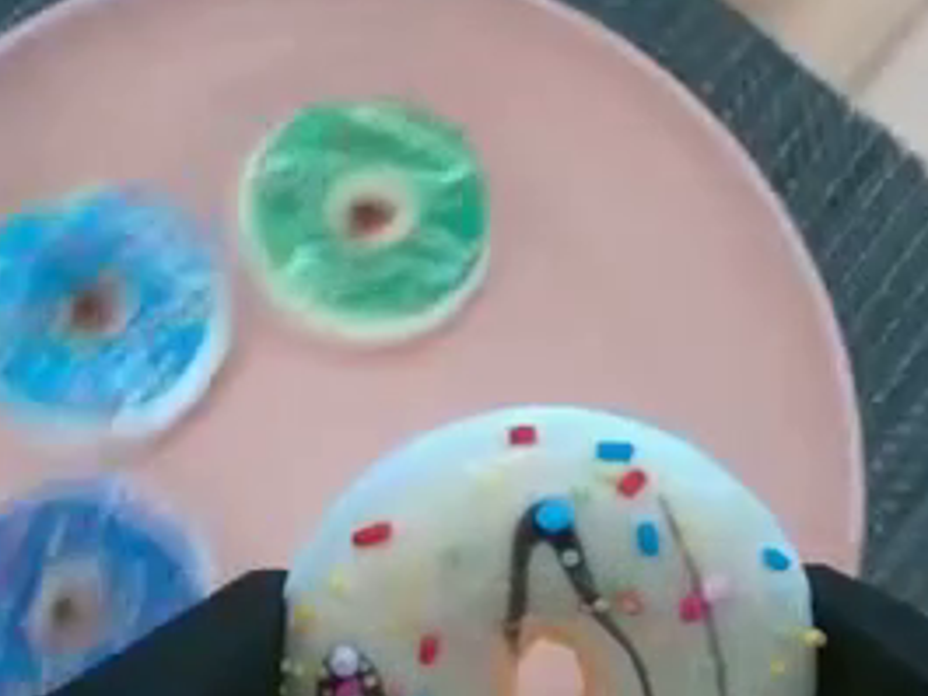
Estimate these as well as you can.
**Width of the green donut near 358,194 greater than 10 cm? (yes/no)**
No.

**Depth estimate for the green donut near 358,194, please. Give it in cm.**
Relative to the camera, the green donut near 358,194 sits at a depth of 21.7 cm.

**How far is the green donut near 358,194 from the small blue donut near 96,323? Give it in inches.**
Straight-line distance, the green donut near 358,194 to the small blue donut near 96,323: 2.1 in.

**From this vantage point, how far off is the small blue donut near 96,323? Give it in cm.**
The small blue donut near 96,323 sits 20.7 cm from the camera.

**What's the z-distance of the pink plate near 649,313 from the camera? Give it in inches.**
Measured from the camera, the pink plate near 649,313 is 9.2 in away.

